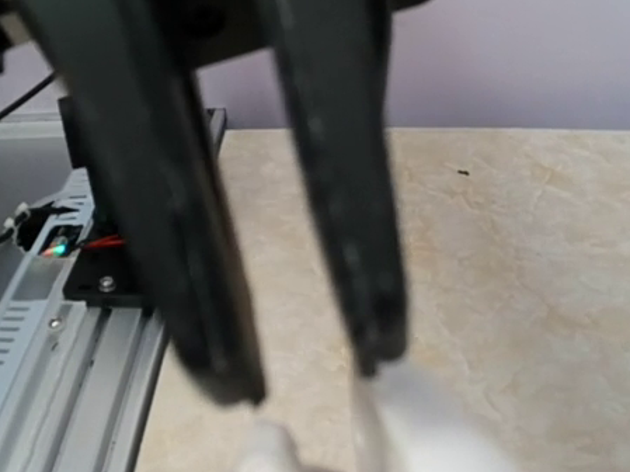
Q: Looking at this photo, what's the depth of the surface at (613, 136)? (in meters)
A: The depth is 0.688 meters.
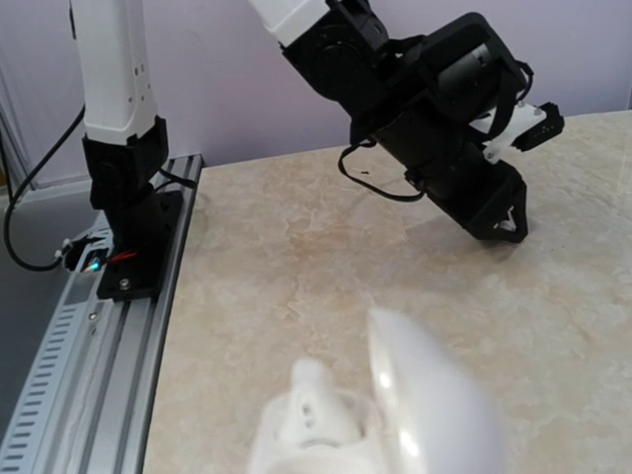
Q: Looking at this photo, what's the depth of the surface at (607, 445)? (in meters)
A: The depth is 0.302 meters.
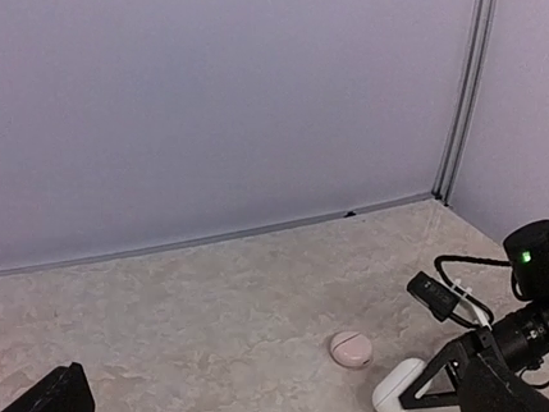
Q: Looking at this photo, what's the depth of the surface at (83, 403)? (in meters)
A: The depth is 0.096 meters.
